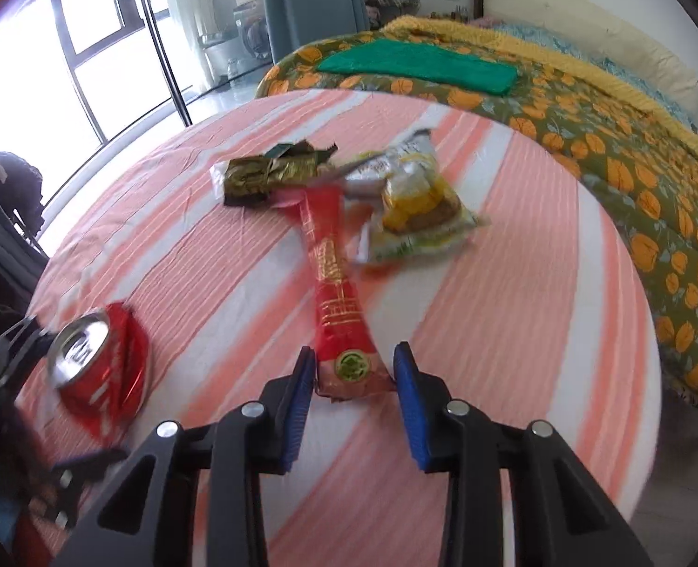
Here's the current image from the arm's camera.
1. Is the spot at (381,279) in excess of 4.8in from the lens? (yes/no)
yes
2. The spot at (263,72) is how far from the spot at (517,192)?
2260mm
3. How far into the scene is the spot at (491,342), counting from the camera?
138mm
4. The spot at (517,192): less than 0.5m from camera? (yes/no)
yes
